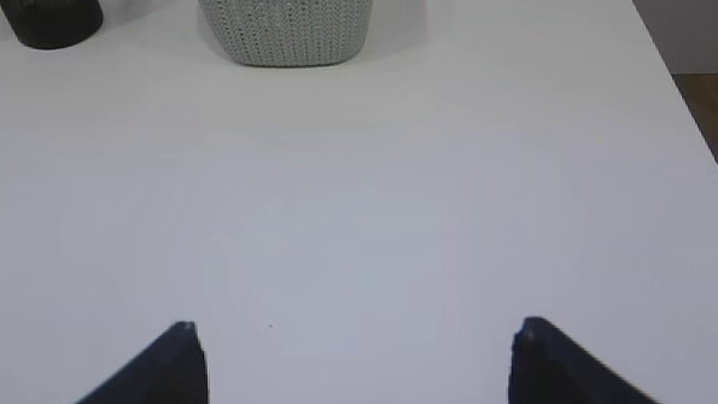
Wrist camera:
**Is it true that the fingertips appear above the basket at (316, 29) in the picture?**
no

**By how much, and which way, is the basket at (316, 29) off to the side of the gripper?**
2.4 cm to the left

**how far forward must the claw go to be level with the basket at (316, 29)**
40.3 cm

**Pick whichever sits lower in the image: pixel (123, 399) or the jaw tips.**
pixel (123, 399)

